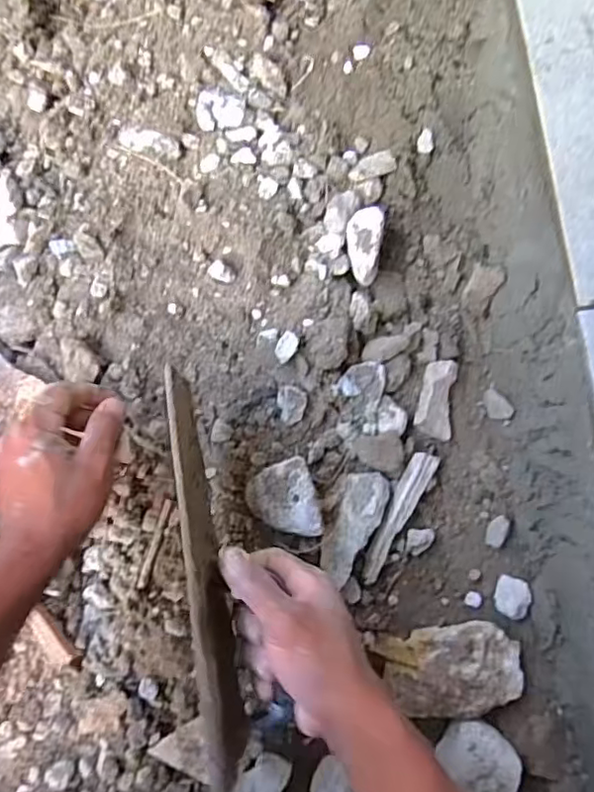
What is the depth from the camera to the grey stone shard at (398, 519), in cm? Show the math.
Edge pixels: (429, 454), (362, 577)
True span parallel to the image plane ≈ 13.1 cm
Apparent span = √((429 − 362)² + (577 − 454)²) = 140 px
Focal length ≈ 590 px
Depth = focal length × true span ÷ apparent span = 590 × 13.1 ÷ 140 = 55.2 cm
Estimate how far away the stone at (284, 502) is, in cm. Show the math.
Edge pixels: (294, 456), (294, 535)
True span parallel to the image plane ≈ 6.8 cm
Apparent span = 535 − 456 = 79 px
Depth = focal length × true span ÷ apparent span = 590 × 6.8 ÷ 79 = 50.8 cm
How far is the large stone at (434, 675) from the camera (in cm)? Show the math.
Edge pixels: (369, 660), (520, 644)
True span parallel to the image plane ≈ 13.2 cm
Apparent span = √((520 − 369)² + (660 − 644)²) = 152 px
Depth = focal length × true span ÷ apparent span = 590 × 13.2 ÷ 152 = 51.2 cm
